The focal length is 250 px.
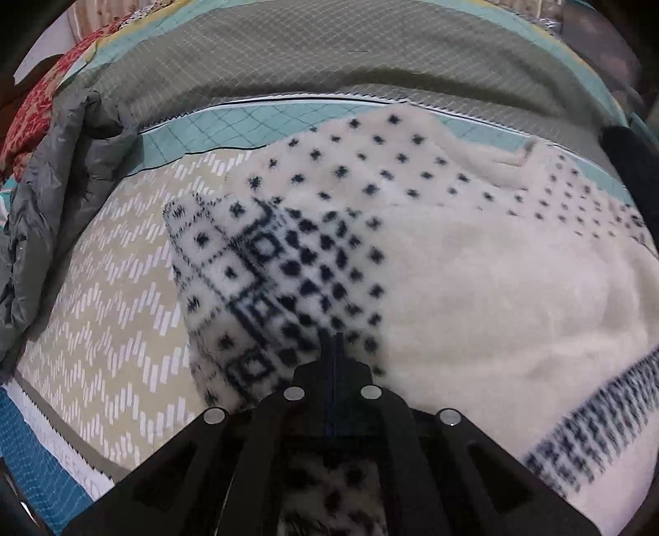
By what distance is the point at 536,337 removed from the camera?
0.103 meters

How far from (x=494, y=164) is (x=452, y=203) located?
2.76 inches

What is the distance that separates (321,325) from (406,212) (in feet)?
0.246

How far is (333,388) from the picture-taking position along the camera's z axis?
0.086 m

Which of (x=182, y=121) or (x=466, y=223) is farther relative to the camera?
(x=182, y=121)

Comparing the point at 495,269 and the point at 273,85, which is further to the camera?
the point at 273,85

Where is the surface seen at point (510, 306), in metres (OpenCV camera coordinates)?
(0.099, 0.015, 0.112)

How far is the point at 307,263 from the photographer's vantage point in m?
0.119

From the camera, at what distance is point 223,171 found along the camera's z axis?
0.615 ft

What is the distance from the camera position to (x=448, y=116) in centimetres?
22.3

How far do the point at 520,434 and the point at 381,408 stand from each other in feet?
0.299

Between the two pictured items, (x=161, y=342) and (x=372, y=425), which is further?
(x=161, y=342)

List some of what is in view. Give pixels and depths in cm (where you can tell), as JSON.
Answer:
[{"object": "cream fleece sweater", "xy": [474, 297], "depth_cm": 11.5}, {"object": "grey puffy jacket", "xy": [45, 198]}]

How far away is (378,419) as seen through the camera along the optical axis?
0.071 metres

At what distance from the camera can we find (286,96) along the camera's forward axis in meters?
0.227

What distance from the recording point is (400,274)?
0.120 metres

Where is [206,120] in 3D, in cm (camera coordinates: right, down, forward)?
(-14.0, -18.0, 22.3)

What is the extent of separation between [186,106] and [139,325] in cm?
27.2
